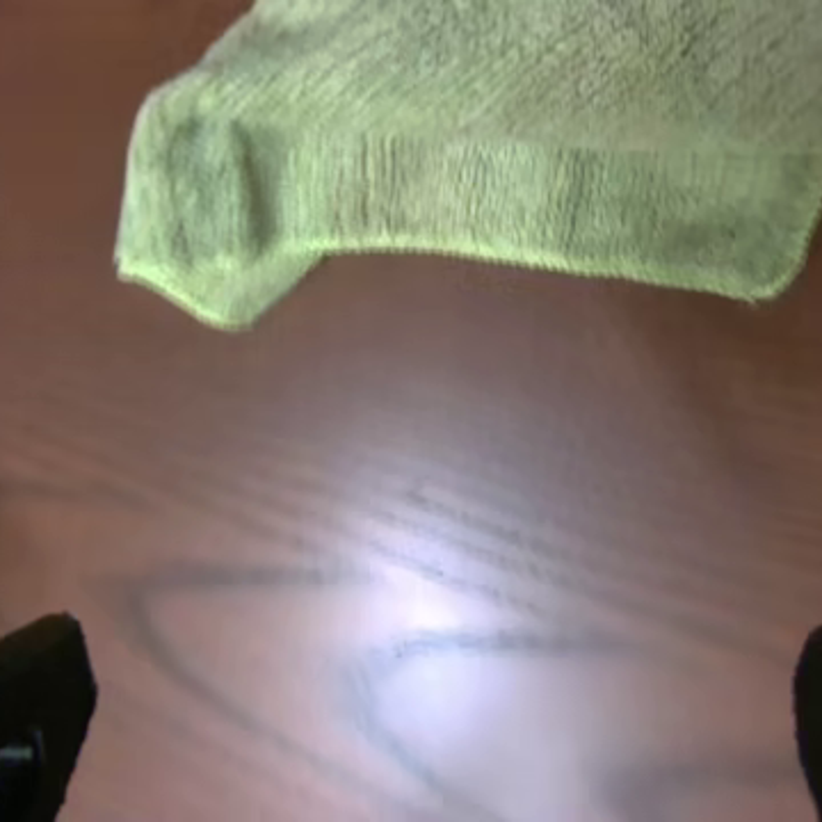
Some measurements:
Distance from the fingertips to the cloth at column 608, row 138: 0.15 m.
